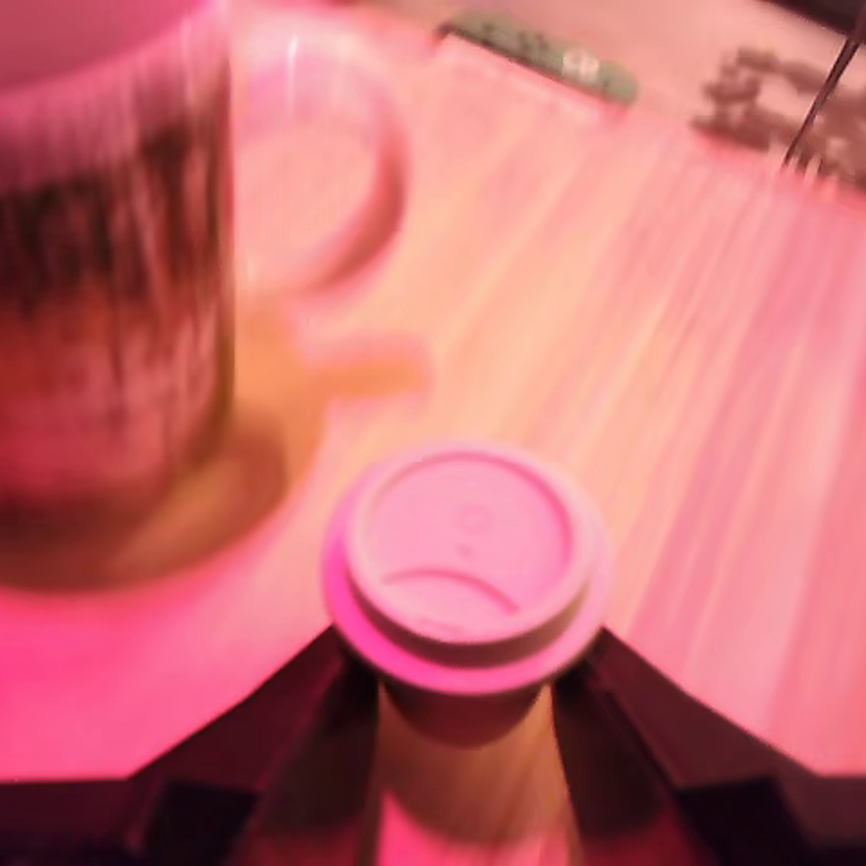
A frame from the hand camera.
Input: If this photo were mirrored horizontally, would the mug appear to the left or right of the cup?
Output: right
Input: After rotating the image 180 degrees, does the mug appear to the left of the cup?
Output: no
